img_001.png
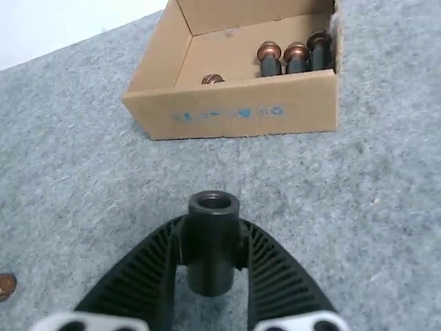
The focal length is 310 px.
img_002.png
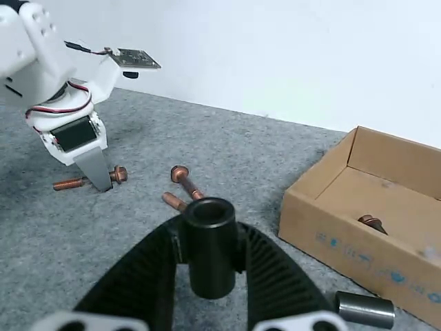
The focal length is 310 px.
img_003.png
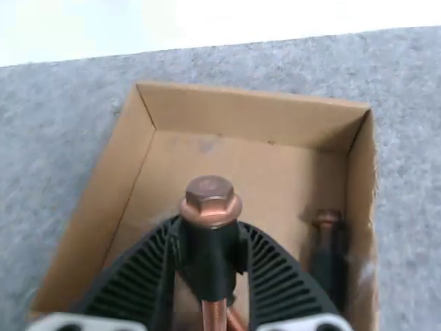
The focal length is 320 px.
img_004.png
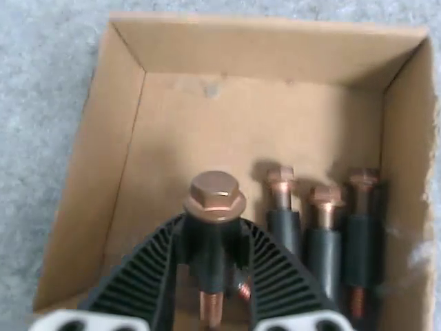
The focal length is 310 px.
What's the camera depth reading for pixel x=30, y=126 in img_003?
0.294 metres

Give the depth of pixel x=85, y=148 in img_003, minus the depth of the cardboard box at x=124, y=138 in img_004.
0.078 metres

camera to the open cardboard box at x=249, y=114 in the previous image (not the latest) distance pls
0.225 metres

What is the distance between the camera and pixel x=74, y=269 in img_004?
0.160 metres

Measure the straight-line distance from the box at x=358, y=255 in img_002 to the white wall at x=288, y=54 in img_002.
0.295 metres

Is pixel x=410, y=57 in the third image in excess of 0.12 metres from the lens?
yes

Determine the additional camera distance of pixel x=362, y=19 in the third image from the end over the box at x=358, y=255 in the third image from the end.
0.147 metres

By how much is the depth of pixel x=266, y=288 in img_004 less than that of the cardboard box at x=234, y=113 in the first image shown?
0.133 metres

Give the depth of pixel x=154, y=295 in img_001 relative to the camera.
0.085 metres

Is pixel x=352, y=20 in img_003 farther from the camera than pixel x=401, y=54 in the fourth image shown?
yes

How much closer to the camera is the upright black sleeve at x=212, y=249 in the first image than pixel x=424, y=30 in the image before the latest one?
0.180 metres

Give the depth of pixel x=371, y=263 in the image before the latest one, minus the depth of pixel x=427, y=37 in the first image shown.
-0.087 metres

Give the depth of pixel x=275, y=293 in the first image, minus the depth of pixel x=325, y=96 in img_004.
-0.107 metres

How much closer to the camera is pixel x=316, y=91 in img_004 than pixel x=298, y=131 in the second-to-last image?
0.033 metres

